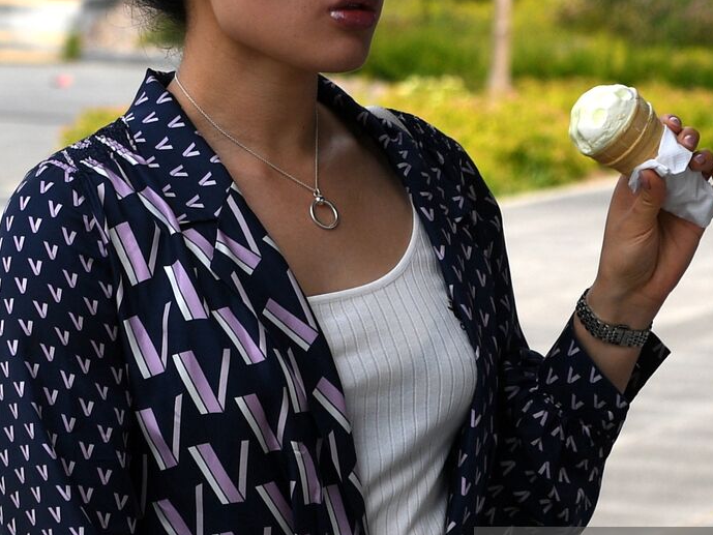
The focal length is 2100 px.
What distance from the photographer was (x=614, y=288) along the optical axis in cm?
232

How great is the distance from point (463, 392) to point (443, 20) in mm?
25131

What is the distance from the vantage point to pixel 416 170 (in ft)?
7.54

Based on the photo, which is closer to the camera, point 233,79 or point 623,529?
point 233,79

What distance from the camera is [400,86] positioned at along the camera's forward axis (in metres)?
17.8

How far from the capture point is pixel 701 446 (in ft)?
23.5

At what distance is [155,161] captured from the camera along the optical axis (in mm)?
2078

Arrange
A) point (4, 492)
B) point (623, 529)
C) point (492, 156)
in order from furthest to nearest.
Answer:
point (492, 156)
point (623, 529)
point (4, 492)

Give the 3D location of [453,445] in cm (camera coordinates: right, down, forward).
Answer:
(10, 19, 218)

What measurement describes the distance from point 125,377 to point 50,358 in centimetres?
8

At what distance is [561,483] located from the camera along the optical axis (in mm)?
2316

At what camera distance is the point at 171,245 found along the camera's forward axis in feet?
6.54

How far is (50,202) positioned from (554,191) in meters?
12.9

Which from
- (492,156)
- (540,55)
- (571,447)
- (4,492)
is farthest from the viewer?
(540,55)

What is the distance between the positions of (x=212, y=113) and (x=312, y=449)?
1.28 feet

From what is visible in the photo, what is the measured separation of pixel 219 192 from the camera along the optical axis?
205cm

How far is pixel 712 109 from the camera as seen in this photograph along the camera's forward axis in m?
17.5

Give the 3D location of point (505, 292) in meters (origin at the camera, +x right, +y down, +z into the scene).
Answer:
(0.17, 0.03, 2.34)

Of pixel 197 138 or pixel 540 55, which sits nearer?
pixel 197 138

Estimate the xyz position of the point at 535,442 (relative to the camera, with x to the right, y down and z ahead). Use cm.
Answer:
(20, 19, 229)

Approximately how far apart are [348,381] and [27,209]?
0.36m

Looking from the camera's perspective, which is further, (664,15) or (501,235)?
(664,15)

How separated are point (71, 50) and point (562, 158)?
12642mm
